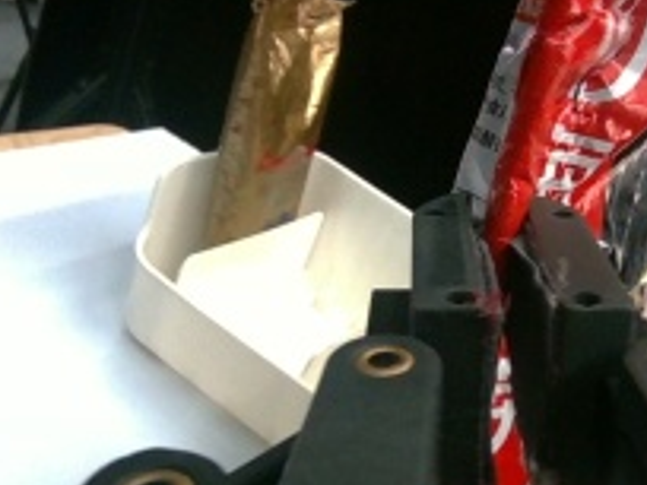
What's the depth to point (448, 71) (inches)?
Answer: about 39.4in
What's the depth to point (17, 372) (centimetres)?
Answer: about 33.0cm
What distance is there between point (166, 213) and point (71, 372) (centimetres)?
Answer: about 8.7cm
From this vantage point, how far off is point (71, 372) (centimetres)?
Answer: about 34.1cm
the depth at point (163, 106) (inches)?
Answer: about 53.1in
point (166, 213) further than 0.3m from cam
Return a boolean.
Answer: true
